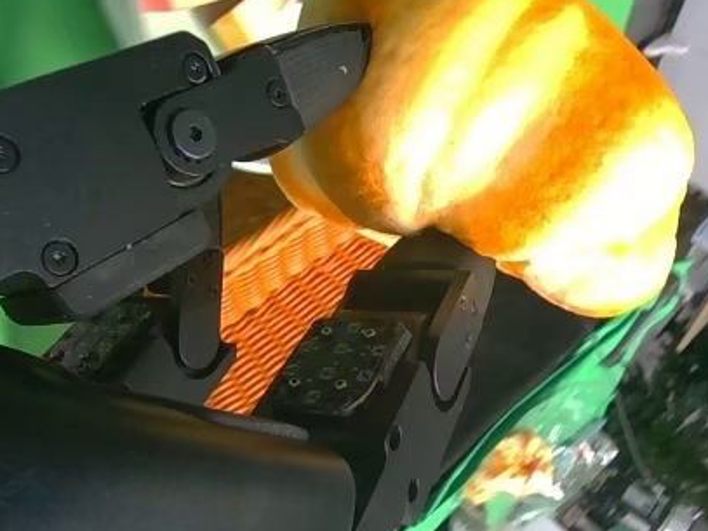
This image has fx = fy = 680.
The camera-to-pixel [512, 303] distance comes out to 41.4 in.
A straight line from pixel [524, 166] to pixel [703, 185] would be 103.1 in long.
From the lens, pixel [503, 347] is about 39.7 in away.
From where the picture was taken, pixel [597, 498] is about 43.4 in away.
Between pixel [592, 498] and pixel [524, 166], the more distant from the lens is pixel [592, 498].
